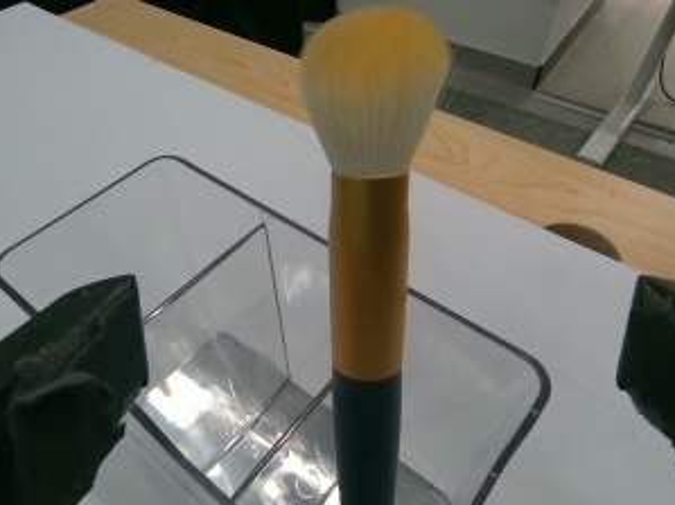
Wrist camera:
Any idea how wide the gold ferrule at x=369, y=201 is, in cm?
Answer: 1.6 cm
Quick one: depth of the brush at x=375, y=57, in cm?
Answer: 8.3 cm
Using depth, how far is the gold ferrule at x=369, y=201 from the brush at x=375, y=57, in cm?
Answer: 2.6 cm
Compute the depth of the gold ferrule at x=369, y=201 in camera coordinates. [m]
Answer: 0.096 m
